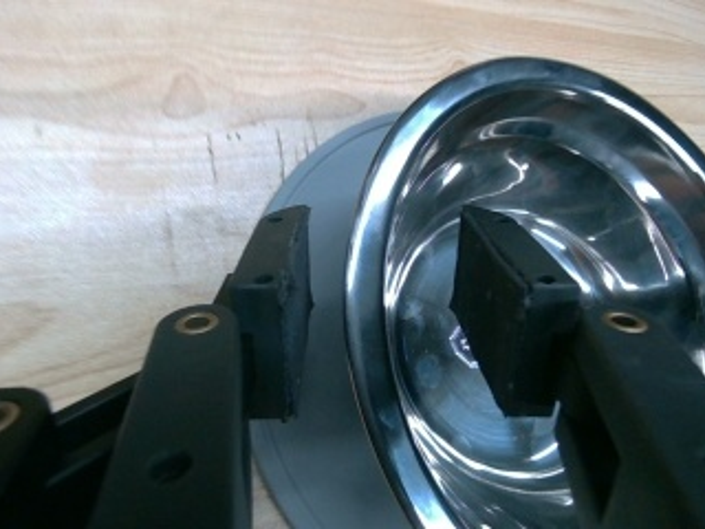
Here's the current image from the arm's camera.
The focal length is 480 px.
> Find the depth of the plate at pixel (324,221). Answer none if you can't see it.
The camera is separated from the plate at pixel (324,221) by 5.6 in.
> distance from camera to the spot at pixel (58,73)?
In this image, the depth of the spot at pixel (58,73) is roughly 5.0 in.
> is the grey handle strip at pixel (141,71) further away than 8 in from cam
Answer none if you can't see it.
none
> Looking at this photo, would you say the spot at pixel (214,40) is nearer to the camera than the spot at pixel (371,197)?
no
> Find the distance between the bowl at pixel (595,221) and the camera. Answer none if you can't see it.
In camera coordinates, the bowl at pixel (595,221) has a depth of 6.2 in.
